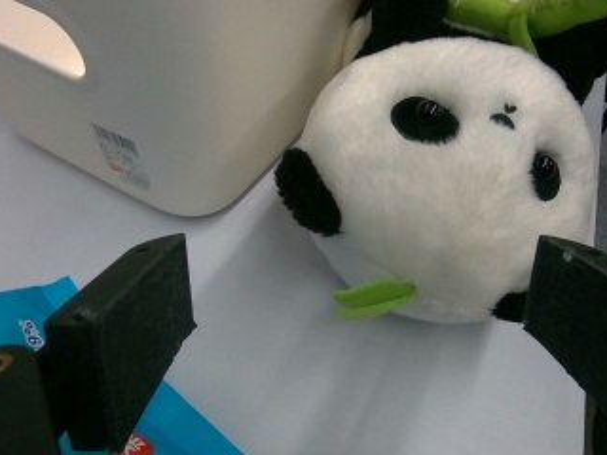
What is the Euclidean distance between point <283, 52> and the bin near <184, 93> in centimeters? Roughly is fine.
Roughly 6 centimeters.
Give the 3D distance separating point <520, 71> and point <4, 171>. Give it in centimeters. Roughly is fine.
Roughly 28 centimeters.
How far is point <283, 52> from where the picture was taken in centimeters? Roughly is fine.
Roughly 20 centimeters.
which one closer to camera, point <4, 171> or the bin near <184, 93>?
The bin near <184, 93>.
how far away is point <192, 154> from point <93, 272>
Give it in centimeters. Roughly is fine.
Roughly 9 centimeters.
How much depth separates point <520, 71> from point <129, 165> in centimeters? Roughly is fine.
Roughly 5 centimeters.
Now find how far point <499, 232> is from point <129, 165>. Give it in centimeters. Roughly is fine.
Roughly 17 centimeters.
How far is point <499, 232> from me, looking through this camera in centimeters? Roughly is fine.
Roughly 14 centimeters.
